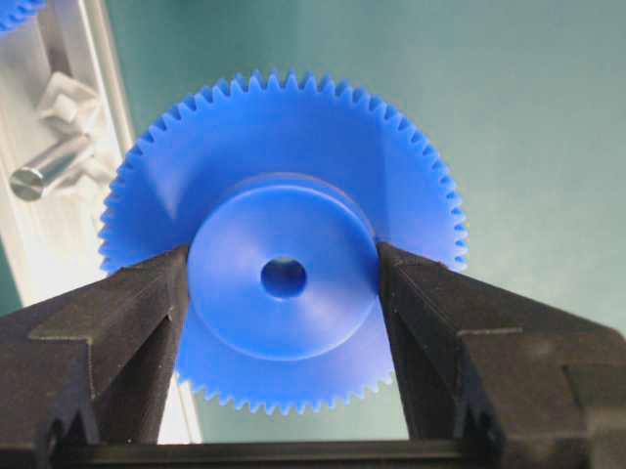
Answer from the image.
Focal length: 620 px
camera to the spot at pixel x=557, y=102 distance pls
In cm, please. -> 28.3 cm
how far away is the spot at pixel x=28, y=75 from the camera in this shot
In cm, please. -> 25.8 cm
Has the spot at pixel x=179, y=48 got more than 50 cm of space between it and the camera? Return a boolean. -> false
